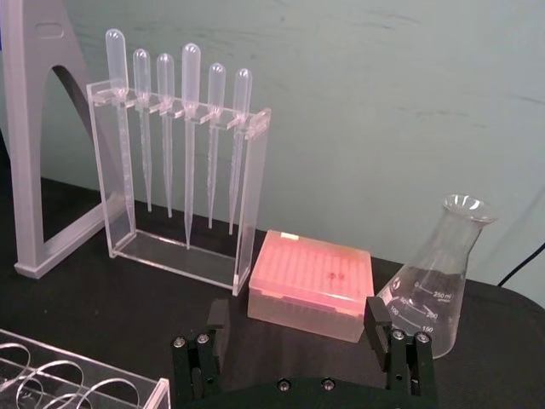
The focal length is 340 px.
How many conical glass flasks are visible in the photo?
One conical flask.
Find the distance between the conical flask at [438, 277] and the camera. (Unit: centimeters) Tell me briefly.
Roughly 28.5 cm.
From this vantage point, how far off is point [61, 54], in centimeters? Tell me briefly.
Somewhere near 30.1 cm.
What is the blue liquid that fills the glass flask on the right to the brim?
The glass flask on the right is not filled with blue liquid; it appears clear and empty.
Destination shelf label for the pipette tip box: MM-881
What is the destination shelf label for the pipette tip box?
MM-881
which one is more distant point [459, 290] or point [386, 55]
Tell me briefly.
Point [386, 55] sits farther back.
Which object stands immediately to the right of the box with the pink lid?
A conical glass flask stands immediately to the right of the box with the pink lid.
